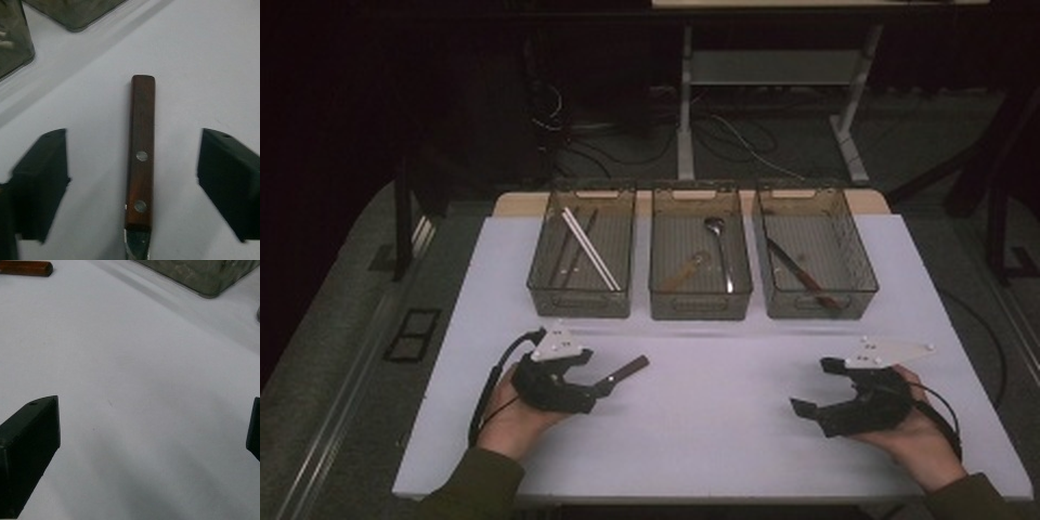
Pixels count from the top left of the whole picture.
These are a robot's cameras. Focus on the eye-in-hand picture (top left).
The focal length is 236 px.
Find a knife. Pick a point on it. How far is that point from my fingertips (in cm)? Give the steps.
Where the fingertips would meet: at (133, 145), depth ~ 11.4 cm
Knife: at (141, 162), depth ~ 12.7 cm
Forward = object depth - fingertip depth = 12.7 - 11.4 = 1.3 cm
Right of the fingertips ~ 0.6 cm
Down from the fingertips ~ 1.0 cm
Distance = sqrt(forward**2 + right**2 + down**2) = sqrt(1.3**2 + 0.6**2 + 1.0**2) = 1.7 cm
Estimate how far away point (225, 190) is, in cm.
8.0
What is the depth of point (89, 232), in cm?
11.7
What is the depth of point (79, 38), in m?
0.191
